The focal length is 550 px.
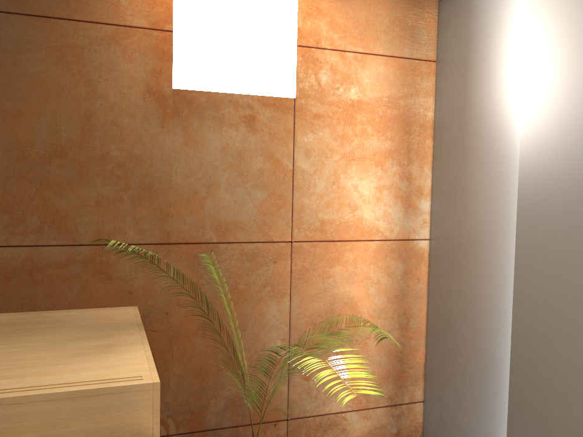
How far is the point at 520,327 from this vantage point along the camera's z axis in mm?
2178

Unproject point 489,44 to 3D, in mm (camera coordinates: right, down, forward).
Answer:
(925, -815, 2538)

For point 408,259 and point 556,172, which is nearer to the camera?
point 556,172

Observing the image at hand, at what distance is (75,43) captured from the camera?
7.72 feet

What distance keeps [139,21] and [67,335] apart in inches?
54.4

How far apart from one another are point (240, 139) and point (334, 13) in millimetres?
808

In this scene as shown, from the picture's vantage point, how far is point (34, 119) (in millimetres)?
2321

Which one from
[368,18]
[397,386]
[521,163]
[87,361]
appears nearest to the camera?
[87,361]

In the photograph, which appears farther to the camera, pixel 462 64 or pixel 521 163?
pixel 462 64

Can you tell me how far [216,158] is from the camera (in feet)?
8.49

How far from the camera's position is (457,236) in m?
2.77

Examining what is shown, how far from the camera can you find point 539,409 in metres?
2.11

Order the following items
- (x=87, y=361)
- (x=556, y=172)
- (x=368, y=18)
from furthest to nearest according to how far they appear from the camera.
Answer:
(x=368, y=18) > (x=556, y=172) > (x=87, y=361)

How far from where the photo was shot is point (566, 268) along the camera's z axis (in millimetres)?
2000

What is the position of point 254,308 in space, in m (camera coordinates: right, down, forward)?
(-0.18, 0.44, 2.70)

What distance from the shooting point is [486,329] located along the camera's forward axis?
2560 mm

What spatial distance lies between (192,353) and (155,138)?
1028 mm

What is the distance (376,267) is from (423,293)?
340mm

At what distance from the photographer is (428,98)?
2948 millimetres

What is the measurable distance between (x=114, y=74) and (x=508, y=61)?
1752mm

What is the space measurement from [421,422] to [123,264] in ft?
6.12

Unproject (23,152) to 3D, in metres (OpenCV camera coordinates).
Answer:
(-1.13, -0.28, 2.32)

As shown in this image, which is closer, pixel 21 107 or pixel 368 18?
pixel 21 107
